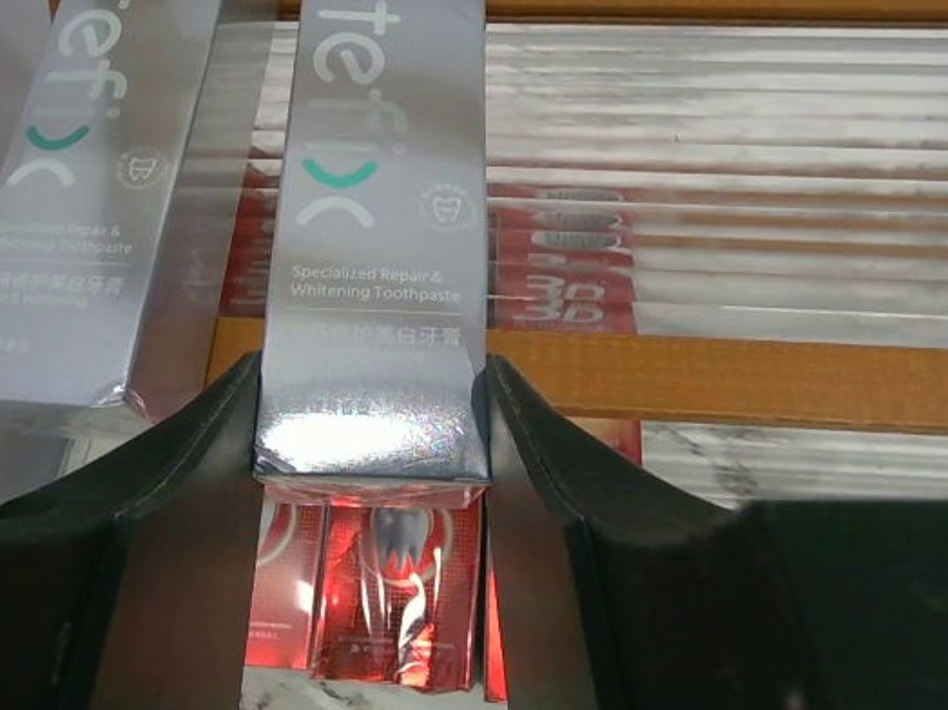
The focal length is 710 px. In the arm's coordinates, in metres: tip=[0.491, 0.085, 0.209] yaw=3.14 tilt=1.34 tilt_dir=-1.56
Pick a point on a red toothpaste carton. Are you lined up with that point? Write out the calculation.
Red toothpaste carton: pixel (403, 566)
Spot straight below the gripper: (384, 373)
Error right in the image ≈ -0.007 m, ignoring height (the point only appears right of the landing spot because of the viewpoint)
Error up in the image ≈ -0.027 m
Image right, in the arm's axes = (cos(yaw), sin(yaw)) = (cos(3.14), sin(3.14)) = (-1.000, 0.002)
Image up, in the arm's axes = (-sin(yaw), cos(yaw)) = (-0.002, -1.000)
Move = error right · image right + error up · image up = -0.007 · (-1.000, 0.002) + (-0.027) · (-0.002, -1.000) = (0.007, 0.027) m
Goal = tip + move = (0.491, 0.085) + (0.007, 0.027) = (0.498, 0.112) m
Length of the move = √(0.007² + 0.027²) = 0.028 m
Lined up (within 0.02 m)? 0.028 ≥ 0.02, so no
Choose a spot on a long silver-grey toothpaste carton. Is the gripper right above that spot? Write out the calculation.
Long silver-grey toothpaste carton: pixel (77, 334)
Spot straight below the gripper: (384, 373)
Error right in the image ≈ -0.062 m
Error up in the image ≈ 0.006 m
Image right, in the arm's axes = (cos(yaw), sin(yaw)) = (cos(3.14), sin(3.14)) = (-1.000, 0.002)
Image up, in the arm's axes = (-sin(yaw), cos(yaw)) = (-0.002, -1.000)
Move = error right · image right + error up · image up = -0.062 · (-1.000, 0.002) + 0.006 · (-0.002, -1.000) = (0.062, -0.006) m
Goal = tip + move = (0.491, 0.085) + (0.062, -0.006) = (0.553, 0.079) m
Length of the move = √(0.062² + (-0.006)²) = 0.062 m
Lined up (within 0.02 m)? 0.062 ≥ 0.02, so no
